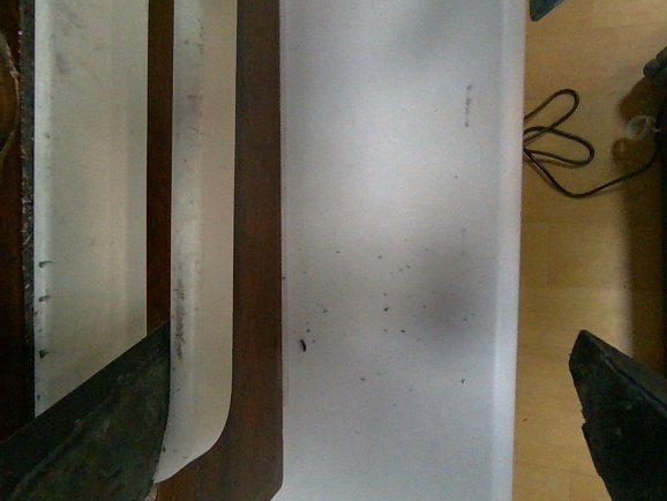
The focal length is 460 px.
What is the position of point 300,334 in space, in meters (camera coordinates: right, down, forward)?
(-0.019, 0.048, 0.263)

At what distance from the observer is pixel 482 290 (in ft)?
0.747

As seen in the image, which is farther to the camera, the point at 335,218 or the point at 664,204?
the point at 664,204

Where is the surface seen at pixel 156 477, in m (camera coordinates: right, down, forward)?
(-0.034, 0.044, 0.087)

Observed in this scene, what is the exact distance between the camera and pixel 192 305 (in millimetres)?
95

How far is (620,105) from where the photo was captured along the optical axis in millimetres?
868

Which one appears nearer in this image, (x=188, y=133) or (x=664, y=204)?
(x=188, y=133)

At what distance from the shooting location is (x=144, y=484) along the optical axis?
0.083 m

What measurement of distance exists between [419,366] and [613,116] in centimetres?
85.7

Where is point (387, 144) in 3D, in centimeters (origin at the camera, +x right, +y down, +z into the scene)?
(2.8, -5.6, 24.5)

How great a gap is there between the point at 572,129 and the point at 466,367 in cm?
82.9

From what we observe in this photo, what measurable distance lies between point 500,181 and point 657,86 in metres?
0.853

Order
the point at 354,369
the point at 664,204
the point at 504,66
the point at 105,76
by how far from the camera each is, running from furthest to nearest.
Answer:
the point at 664,204 > the point at 354,369 > the point at 504,66 > the point at 105,76

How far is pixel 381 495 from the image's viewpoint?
0.248 m

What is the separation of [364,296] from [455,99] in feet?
0.365

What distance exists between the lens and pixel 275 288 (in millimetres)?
255

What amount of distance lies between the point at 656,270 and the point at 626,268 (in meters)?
0.048

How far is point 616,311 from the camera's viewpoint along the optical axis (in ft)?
2.838

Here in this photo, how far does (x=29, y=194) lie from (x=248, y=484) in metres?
0.189

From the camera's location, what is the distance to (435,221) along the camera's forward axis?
23.6 centimetres

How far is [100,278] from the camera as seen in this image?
0.314 ft

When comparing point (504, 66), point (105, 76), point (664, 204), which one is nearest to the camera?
point (105, 76)

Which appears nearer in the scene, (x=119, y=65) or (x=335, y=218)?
(x=119, y=65)
